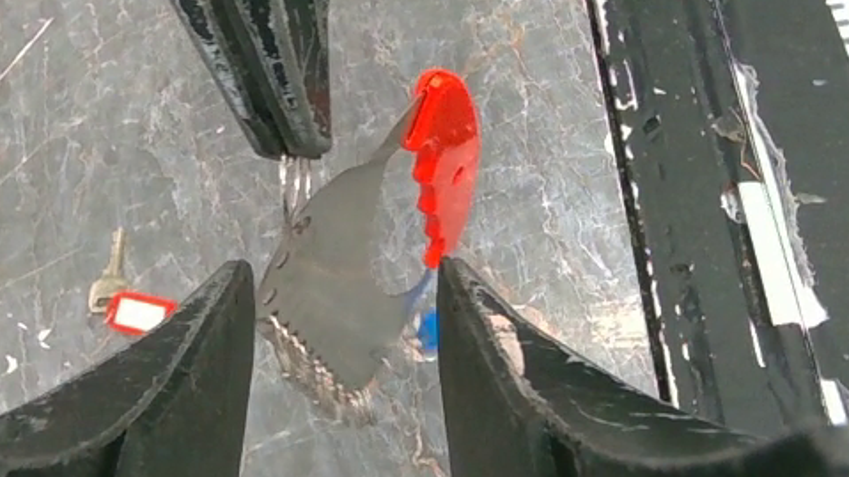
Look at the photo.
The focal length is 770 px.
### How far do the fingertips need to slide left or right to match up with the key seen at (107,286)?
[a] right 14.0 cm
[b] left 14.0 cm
[b]

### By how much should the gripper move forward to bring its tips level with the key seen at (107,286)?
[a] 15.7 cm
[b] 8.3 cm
[a]

